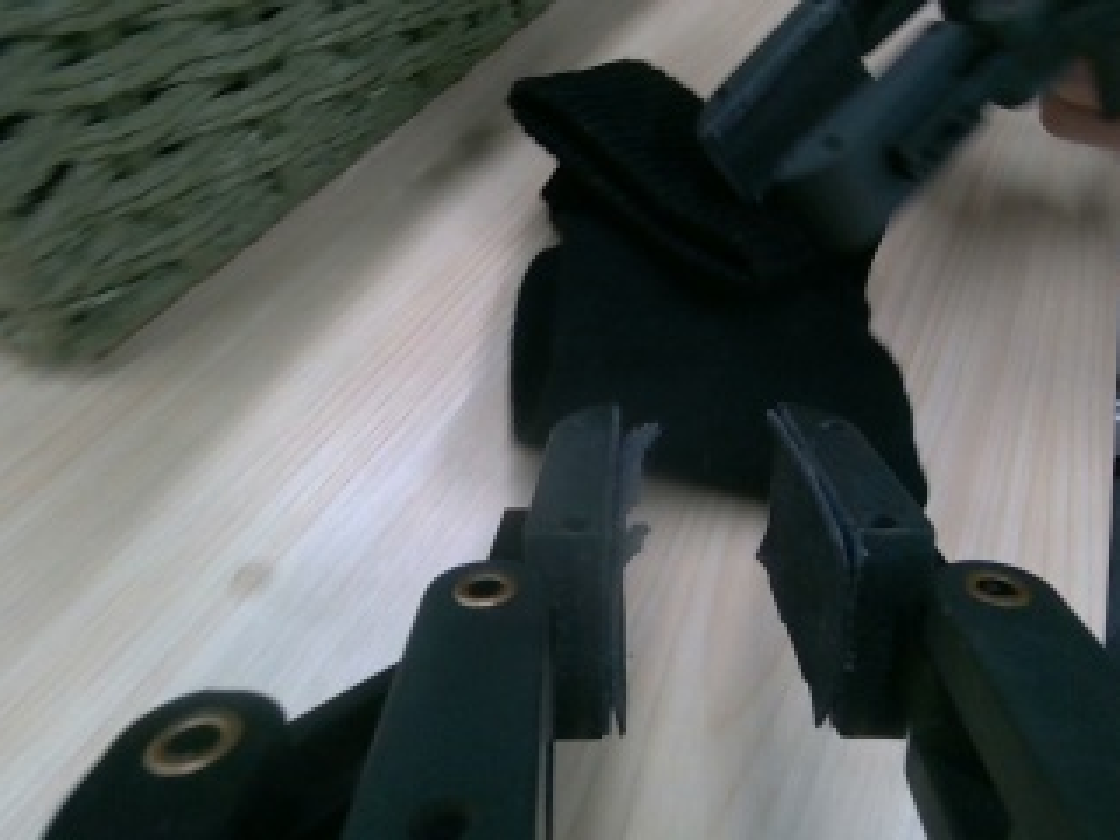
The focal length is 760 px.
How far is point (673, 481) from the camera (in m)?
0.15
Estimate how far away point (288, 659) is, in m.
0.12
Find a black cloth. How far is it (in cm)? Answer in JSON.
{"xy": [691, 323], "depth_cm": 16.5}
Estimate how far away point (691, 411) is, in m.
0.15
